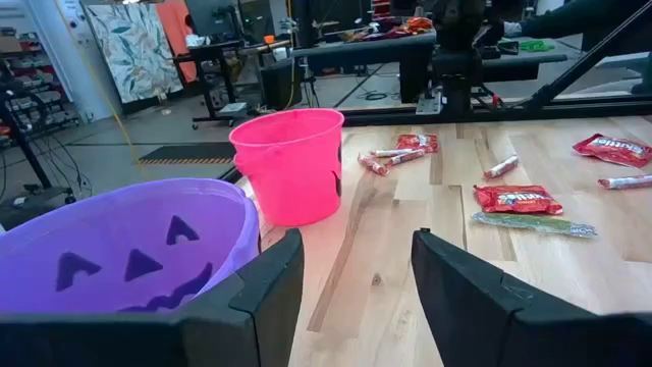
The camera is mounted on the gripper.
> Which way should I slide the crop box to centre the pale stick candy located at (540, 223), left or right?
Right
> If air were blown at the pale stick candy located at (540, 223) from the outside inward toward the photo's middle, which way would the pale stick candy located at (540, 223) be pushed, left or right?
Left
